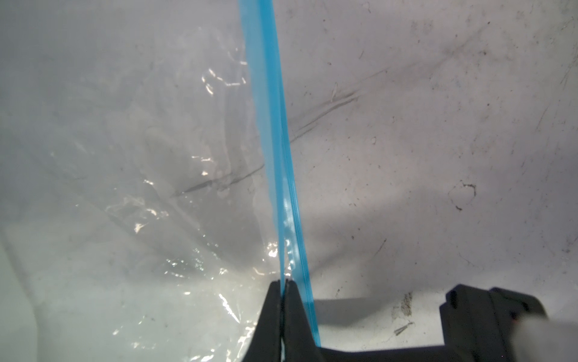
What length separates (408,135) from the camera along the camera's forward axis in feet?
0.429

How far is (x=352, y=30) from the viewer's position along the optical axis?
11.4 centimetres

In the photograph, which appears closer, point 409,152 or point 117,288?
point 117,288

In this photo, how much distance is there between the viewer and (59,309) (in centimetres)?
10.2

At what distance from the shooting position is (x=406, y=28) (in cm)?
12.1

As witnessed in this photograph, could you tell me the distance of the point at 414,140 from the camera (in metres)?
0.132

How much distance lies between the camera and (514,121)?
5.83 inches

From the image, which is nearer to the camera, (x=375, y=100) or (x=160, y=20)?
(x=160, y=20)

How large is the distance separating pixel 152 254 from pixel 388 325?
16.5 cm

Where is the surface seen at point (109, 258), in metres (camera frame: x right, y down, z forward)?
(-0.090, 0.038, 0.104)

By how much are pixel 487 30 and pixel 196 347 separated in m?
0.261

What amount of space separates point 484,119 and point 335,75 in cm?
11.5

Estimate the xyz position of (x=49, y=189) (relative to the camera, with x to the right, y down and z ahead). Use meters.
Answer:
(-0.110, 0.005, 0.095)

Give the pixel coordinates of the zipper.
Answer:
(271, 125)

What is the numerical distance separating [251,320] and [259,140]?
0.103 m

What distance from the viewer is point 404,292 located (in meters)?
0.148

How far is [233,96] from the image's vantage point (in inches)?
4.18

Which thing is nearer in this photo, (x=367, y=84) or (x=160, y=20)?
(x=160, y=20)
